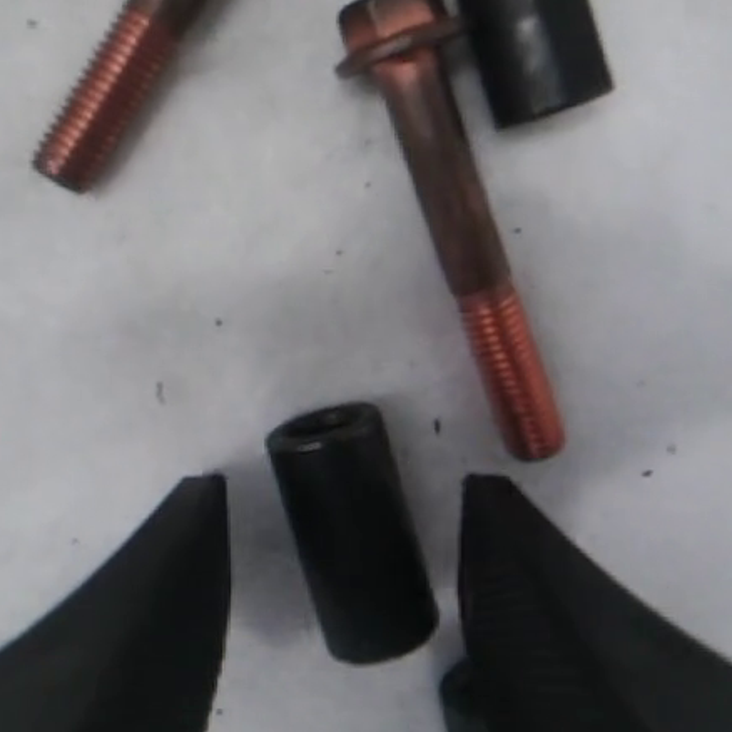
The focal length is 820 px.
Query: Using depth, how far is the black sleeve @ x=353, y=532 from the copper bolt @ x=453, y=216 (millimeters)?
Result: 46 millimeters
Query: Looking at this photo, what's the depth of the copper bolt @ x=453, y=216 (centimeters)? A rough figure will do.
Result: 12 centimeters
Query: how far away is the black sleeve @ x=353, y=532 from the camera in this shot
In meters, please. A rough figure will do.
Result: 0.11 meters
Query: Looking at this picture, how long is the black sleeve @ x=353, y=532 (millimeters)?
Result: 36 millimeters
